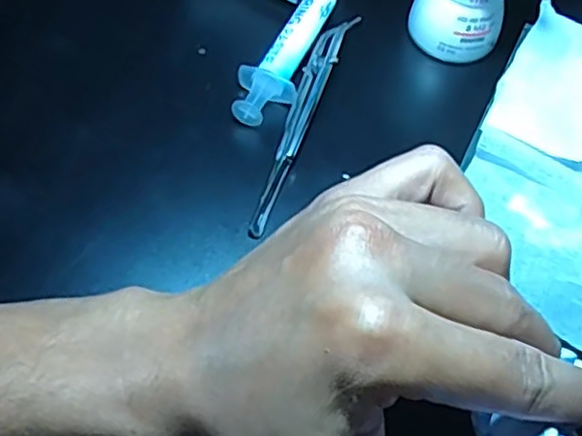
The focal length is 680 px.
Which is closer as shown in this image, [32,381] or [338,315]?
[338,315]

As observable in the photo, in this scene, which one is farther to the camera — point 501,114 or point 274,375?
point 501,114

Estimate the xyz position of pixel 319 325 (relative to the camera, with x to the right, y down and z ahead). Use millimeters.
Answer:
(7, 27, 173)

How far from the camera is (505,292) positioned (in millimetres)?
196

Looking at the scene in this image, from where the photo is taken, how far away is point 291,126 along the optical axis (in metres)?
0.333

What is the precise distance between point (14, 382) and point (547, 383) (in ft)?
0.490

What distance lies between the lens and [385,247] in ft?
0.594

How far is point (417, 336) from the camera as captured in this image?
16.5cm

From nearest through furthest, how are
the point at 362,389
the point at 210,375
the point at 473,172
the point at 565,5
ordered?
the point at 362,389 → the point at 210,375 → the point at 473,172 → the point at 565,5

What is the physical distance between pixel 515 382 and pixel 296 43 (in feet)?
0.732

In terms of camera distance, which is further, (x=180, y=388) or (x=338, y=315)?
(x=180, y=388)

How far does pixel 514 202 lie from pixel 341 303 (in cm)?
17.1

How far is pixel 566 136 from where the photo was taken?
31.8 centimetres

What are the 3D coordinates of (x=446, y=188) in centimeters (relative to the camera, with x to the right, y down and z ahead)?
(5.2, -1.0, 22.3)

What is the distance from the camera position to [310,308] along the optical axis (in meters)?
0.176

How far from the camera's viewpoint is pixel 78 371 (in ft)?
0.672

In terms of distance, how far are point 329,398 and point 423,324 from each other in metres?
0.030

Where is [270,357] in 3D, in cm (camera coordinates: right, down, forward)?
(-0.5, 3.7, 18.1)

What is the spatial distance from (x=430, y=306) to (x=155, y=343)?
83 mm

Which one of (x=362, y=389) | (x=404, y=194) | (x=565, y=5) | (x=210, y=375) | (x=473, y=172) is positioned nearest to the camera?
(x=362, y=389)

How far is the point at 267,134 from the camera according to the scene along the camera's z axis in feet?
1.104

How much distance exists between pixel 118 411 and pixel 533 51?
0.262 m

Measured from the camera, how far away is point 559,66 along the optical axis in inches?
13.36
